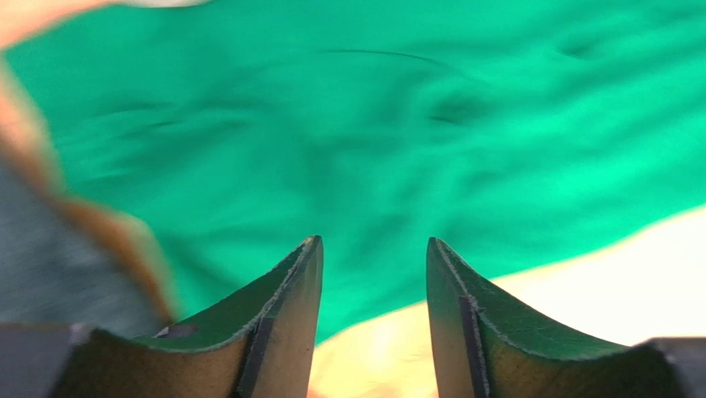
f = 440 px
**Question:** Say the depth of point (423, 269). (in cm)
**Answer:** Estimated at 26.7 cm.

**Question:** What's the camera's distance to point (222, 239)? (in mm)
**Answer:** Estimated at 261 mm.

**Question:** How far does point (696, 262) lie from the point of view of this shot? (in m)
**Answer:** Roughly 0.263 m from the viewpoint.

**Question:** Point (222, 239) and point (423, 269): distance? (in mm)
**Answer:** 122 mm or so.

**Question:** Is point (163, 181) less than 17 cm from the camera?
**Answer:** no

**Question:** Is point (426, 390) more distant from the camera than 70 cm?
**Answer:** no

